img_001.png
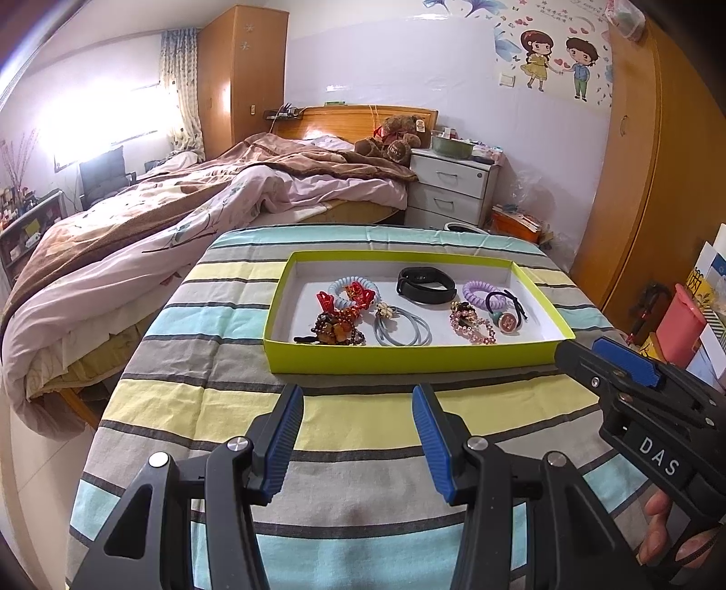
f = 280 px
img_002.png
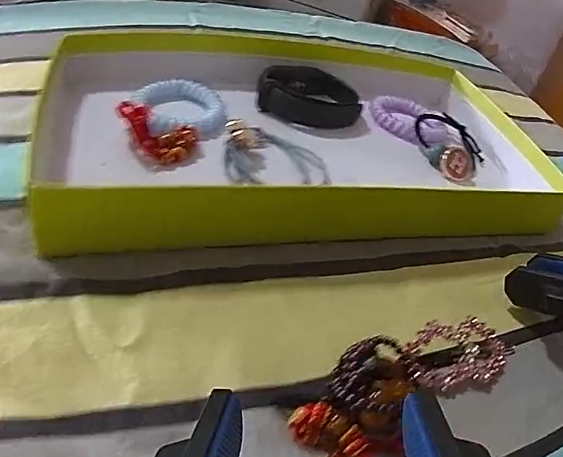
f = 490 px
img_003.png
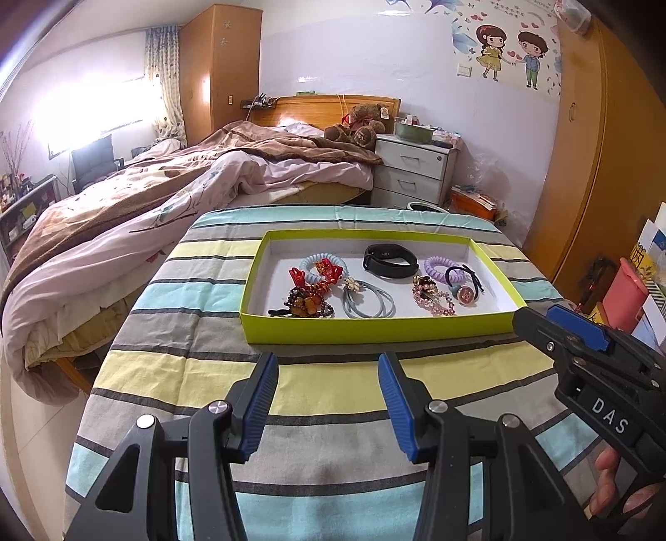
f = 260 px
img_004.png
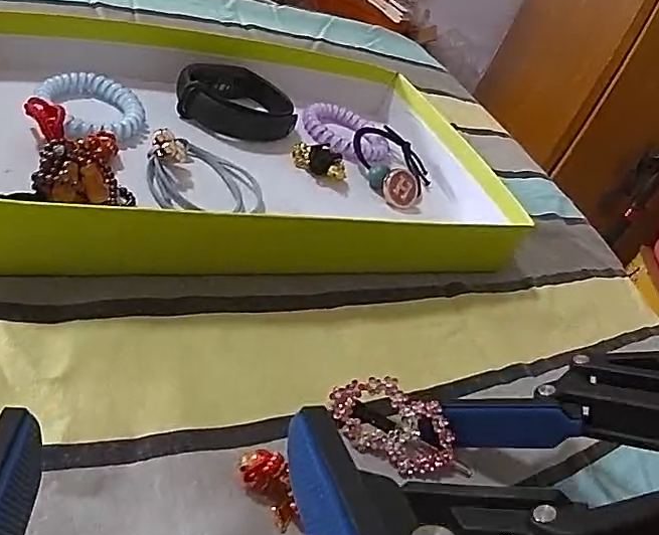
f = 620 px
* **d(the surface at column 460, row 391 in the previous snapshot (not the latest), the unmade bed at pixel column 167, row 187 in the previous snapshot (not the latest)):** 0.98 meters
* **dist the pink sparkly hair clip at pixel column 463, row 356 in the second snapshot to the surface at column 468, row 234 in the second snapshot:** 0.08 meters
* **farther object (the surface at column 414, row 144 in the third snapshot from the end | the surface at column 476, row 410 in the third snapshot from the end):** The surface at column 414, row 144 in the third snapshot from the end
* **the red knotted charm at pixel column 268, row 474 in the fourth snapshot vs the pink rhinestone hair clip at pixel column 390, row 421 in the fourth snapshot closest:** The red knotted charm
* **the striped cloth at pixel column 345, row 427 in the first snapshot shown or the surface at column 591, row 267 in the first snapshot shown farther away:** The surface at column 591, row 267 in the first snapshot shown
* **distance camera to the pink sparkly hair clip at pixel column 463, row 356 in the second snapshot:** 0.18 meters
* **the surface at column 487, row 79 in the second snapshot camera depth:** 0.46 meters
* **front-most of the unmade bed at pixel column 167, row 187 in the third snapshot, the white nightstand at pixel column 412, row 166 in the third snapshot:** The unmade bed
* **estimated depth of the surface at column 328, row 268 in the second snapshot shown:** 0.21 meters
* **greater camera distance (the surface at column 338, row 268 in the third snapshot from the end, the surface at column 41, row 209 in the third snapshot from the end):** The surface at column 338, row 268 in the third snapshot from the end
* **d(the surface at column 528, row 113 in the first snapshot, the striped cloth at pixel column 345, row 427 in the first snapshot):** 1.83 meters
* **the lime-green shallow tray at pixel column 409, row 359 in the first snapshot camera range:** 0.20 meters
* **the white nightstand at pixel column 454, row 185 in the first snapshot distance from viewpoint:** 1.16 meters
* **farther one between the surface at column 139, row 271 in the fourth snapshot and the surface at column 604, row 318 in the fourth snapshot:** The surface at column 604, row 318 in the fourth snapshot
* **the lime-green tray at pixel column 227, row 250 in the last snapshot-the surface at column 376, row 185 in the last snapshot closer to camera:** The lime-green tray at pixel column 227, row 250 in the last snapshot
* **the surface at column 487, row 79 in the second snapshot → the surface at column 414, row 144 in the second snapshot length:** 0.22 meters
